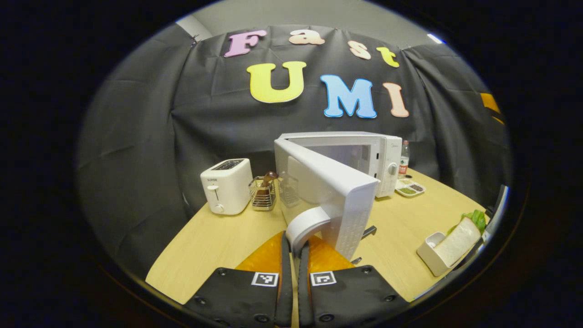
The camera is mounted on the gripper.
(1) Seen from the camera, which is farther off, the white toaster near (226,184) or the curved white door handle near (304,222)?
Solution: That would be the white toaster.
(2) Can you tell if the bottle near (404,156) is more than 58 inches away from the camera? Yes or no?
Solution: no
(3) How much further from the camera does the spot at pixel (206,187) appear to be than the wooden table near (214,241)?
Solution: 4.0 inches behind.
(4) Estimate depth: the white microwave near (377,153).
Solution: I'd estimate 17.6 inches.
